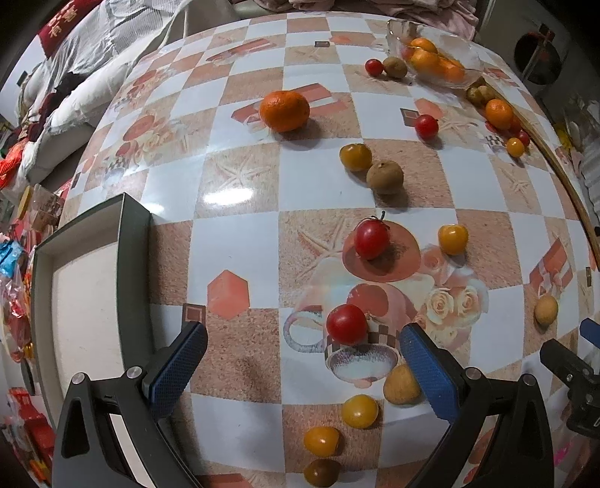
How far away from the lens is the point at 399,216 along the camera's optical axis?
0.480ft

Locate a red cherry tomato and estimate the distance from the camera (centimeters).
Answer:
(346, 323), 11.6 centimeters

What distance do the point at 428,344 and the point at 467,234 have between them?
0.085 m

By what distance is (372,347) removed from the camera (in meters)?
0.129

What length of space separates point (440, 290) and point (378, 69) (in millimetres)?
223

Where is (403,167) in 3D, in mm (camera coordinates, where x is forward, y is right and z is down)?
(155, 77, -67)

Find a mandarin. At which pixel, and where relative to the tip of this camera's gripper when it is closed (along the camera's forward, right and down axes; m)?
[284,110], offset (0.014, -0.013, -0.142)

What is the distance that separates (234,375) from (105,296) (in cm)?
13.6

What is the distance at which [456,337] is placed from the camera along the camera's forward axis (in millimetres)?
124

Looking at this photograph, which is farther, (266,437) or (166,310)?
(166,310)

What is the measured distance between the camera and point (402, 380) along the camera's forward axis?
4.18 inches

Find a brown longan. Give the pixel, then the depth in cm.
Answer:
(400,383), 10.6 cm

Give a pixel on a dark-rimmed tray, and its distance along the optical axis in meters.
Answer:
[129,262], 0.128 meters

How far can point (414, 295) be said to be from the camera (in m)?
0.134

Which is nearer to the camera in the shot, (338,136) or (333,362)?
(333,362)

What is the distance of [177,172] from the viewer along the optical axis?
17.1 cm

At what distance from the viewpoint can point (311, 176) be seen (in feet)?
0.518

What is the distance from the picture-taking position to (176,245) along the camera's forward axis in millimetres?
155

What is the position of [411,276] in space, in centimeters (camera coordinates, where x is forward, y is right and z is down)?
(13.7, 7.0, 1.3)

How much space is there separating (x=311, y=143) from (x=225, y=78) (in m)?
0.159

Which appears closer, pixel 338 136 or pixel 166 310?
pixel 166 310
